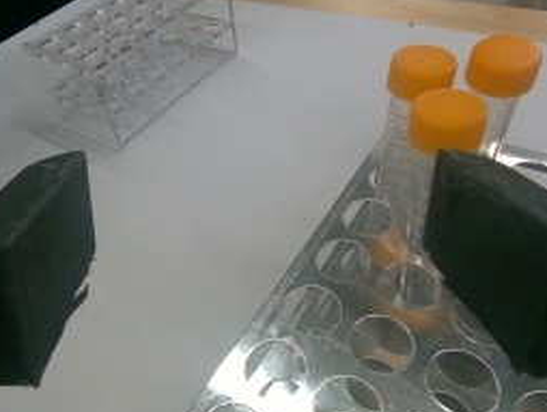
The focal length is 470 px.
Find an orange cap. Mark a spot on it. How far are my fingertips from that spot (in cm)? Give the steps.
Where the fingertips would meet: pixel (262, 210), depth: about 11.2 cm
Orange cap: pixel (507, 57), depth: about 14.9 cm
Ahead = object depth - fingertip depth = 14.9 - 11.2 = 3.7 cm
Right of the fingertips: about 8.2 cm
Down from the fingertips: about -4.7 cm
Distance = sqrt(ahead^2 + right^2 + down^2) = sqrt(3.7^2 + 8.2^2 + (-4.7)^2) = 10.1 cm
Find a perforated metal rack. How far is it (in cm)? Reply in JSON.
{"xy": [365, 361], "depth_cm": 14.0}
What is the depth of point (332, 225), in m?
0.179
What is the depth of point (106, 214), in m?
0.306
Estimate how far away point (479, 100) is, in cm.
13.4
